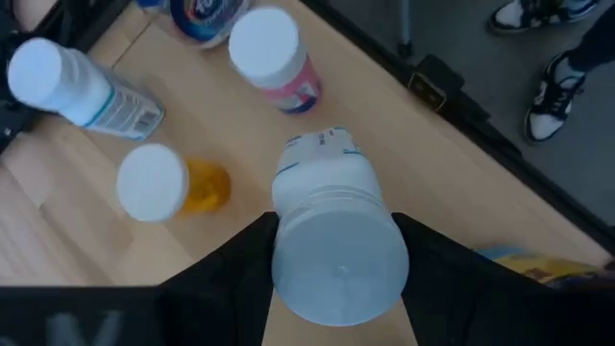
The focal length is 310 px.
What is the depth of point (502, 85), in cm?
105.4
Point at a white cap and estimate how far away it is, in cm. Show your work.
Pixel: (152, 185)
Edge pixels: (152, 144), (152, 221)
Size in pixels = 221 - 144 = 77 px
Actual size ≈ 4.4 cm
Distance = focal length × actual size / size in pixels = 310 × 4.4 / 77 = 17.7 cm
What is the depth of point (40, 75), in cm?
18.8
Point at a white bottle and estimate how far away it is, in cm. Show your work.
Pixel: (59, 82)
Edge pixels: (72, 122), (96, 64)
Size in pixels = √((96 - 72)² + (122 - 64)²) = 63 px
Actual size ≈ 4.2 cm
Distance = focal length × actual size / size in pixels = 310 × 4.2 / 63 = 20.7 cm
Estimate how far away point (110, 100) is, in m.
0.21
